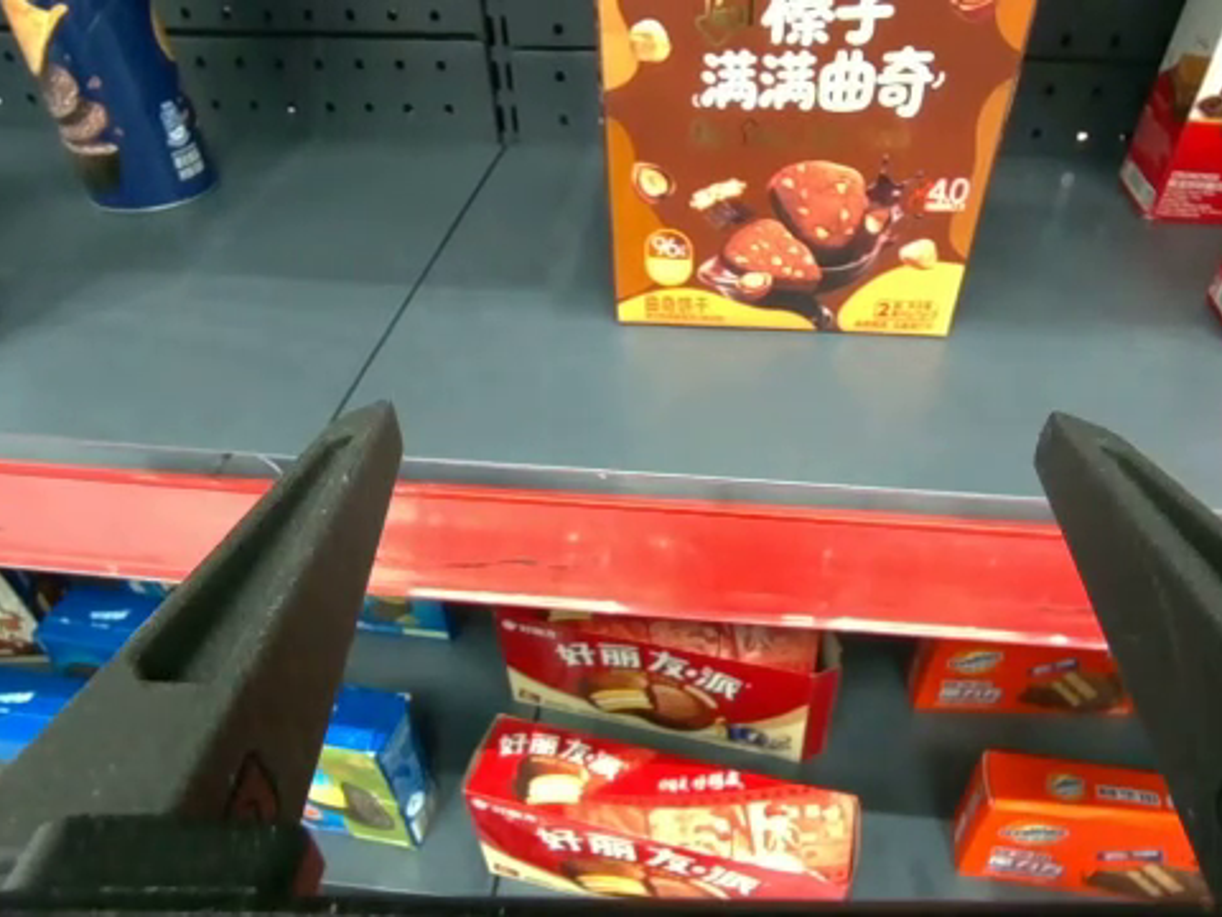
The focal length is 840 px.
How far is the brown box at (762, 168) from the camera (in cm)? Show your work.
Physical size ≈ 13.2 cm
Endpoints: (609, 168), (989, 168)
Size in pixels = 989 - 609 = 380 px
Distance from the camera = focal length * physical size / size in pixels = 840 * 13.2 / 380 = 29.2 cm
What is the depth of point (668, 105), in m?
0.28
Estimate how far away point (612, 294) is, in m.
0.36
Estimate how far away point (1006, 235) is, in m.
0.41
